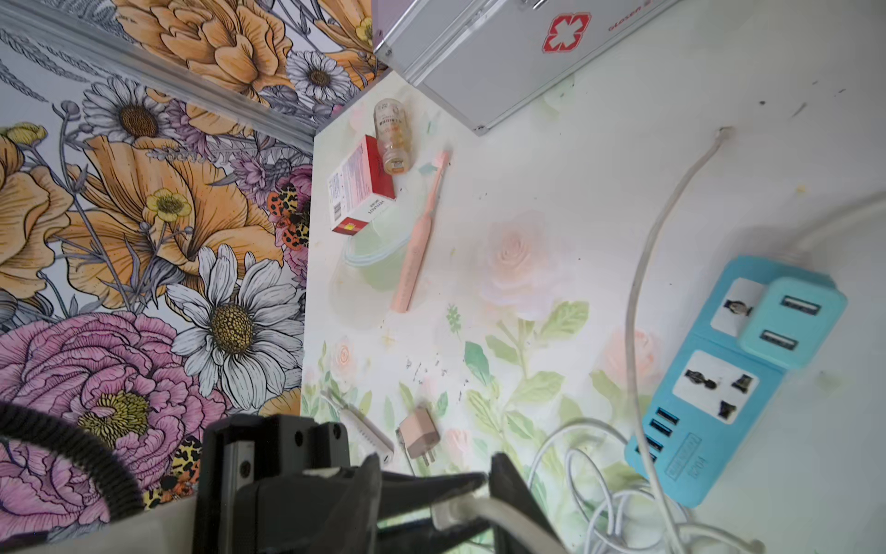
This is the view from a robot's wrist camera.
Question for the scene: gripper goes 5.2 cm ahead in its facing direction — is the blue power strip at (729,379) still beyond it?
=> yes
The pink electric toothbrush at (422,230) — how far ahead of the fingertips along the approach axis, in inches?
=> About 14.4 in, forward only.
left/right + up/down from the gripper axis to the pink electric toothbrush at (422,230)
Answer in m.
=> Move 0.021 m left and 0.039 m down.
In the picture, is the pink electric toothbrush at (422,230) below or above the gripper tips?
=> The pink electric toothbrush at (422,230) appears above the gripper tips in the picture.
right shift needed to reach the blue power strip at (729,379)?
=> yes
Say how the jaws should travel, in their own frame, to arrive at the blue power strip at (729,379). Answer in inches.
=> Move the gripper 7.6 in right, 2.1 in down and 3.8 in forward.
